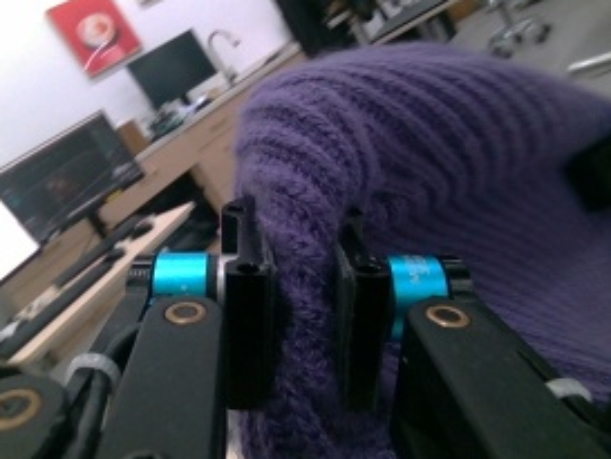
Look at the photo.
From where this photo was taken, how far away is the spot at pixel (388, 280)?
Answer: Close to 8.6 cm.
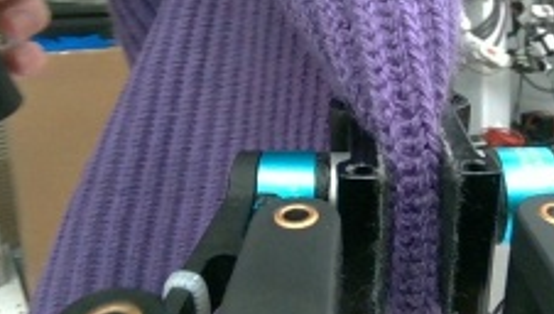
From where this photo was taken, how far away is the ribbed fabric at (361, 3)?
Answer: Close to 9.0 cm.
